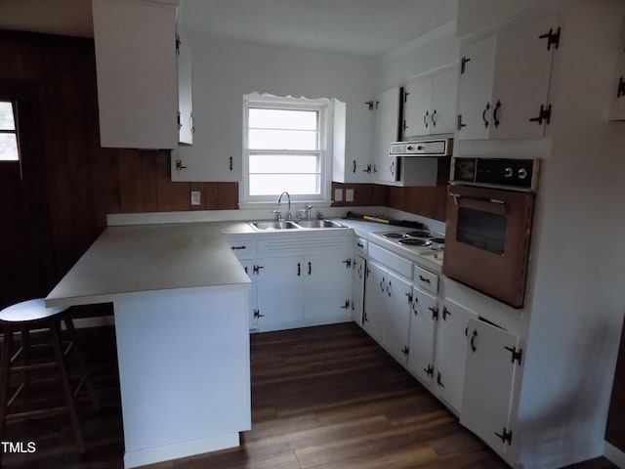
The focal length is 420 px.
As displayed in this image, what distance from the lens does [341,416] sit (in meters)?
2.49

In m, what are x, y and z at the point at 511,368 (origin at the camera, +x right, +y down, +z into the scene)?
(0.95, 0.64, 2.01)

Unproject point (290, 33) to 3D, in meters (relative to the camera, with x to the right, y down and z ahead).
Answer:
(-0.16, -1.50, 3.13)

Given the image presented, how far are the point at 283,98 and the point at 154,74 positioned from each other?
1.78 m

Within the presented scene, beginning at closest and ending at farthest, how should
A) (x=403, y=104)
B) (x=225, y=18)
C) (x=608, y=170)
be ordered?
(x=608, y=170) < (x=225, y=18) < (x=403, y=104)

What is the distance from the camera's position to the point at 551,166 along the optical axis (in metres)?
1.81

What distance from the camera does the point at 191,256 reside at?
253 cm

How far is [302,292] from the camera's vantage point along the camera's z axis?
363cm

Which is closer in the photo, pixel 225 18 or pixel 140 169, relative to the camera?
pixel 225 18

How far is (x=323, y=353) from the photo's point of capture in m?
3.27

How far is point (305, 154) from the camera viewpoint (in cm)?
408

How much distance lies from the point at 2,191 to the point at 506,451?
12.4 feet

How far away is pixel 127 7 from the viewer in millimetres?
2158

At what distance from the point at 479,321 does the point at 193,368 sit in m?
1.48

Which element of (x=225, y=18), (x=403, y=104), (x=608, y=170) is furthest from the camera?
(x=403, y=104)

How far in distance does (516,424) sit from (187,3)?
2.95m

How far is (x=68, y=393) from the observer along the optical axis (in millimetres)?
2066

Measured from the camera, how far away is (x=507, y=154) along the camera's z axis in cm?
202

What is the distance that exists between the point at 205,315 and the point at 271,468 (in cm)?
82

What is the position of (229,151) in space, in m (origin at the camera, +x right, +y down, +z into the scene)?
(-0.70, -0.70, 3.53)

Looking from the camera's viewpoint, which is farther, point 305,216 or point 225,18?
point 305,216

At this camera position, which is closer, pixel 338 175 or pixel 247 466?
pixel 247 466

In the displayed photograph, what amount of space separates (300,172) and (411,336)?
6.43 ft
